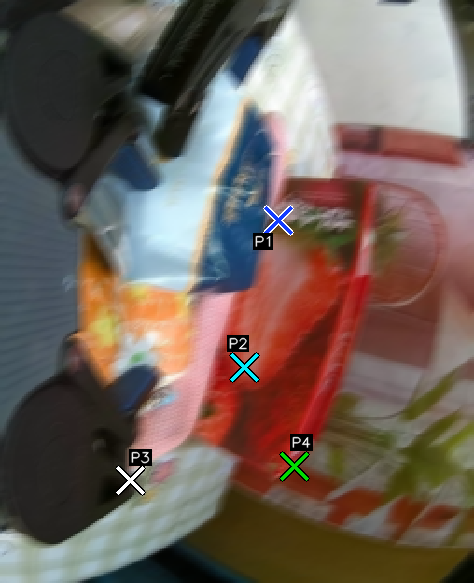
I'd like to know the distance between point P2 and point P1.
roughly 15.9 centimeters

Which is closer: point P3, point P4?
Point P3, it seems.

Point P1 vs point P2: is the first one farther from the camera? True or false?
True.

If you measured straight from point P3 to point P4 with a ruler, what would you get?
Estimated: 55.8 centimeters.

